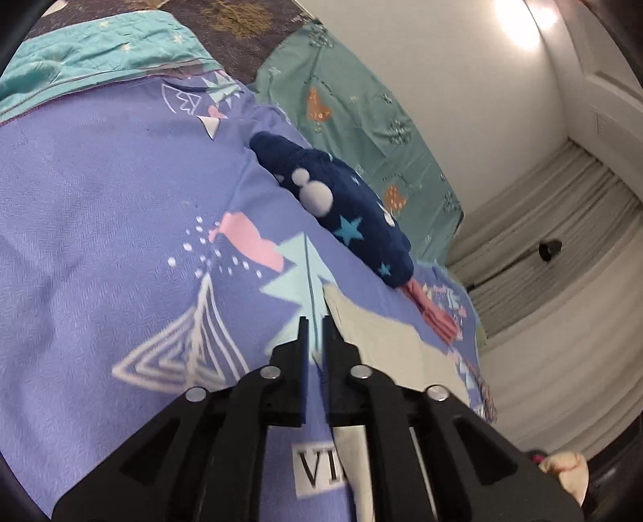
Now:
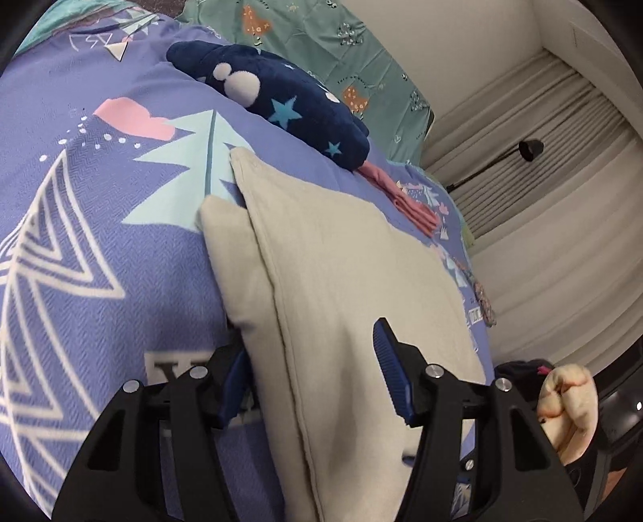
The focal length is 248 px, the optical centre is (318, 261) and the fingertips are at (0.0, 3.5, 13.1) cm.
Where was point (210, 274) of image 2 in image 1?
[322, 393]
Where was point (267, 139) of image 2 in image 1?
[342, 266]
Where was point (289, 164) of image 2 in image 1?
[357, 293]
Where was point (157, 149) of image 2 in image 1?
[274, 282]
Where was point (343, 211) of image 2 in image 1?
[393, 338]
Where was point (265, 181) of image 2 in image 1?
[351, 322]
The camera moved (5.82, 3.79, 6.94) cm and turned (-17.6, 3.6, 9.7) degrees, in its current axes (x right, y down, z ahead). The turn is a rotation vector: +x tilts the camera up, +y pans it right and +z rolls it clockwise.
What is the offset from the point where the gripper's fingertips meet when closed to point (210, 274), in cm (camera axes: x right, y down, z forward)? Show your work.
In image 1: (322, 393)
Lens distortion: too large to triangulate
Estimated depth ≈ 11.5 cm
Right of the camera ≈ -5.3 cm
Down from the camera ≈ 0.7 cm
From the fingertips = (right, down, depth) - fingertips = (-5.3, 0.7, 11.5) - (0.0, 3.5, 13.1) = (-5.3, -2.8, -1.6) cm
Between the fingers? no
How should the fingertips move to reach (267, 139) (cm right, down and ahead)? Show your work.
In image 1: (342, 266)
Lens distortion: too large to triangulate
Estimated depth ≈ 24.1 cm
Right of the camera ≈ -5.4 cm
Down from the camera ≈ -13.2 cm
From the fingertips = (right, down, depth) - fingertips = (-5.4, -13.2, 24.1) - (0.0, 3.5, 13.1) = (-5.4, -16.7, 11.0) cm
Between the fingers? no
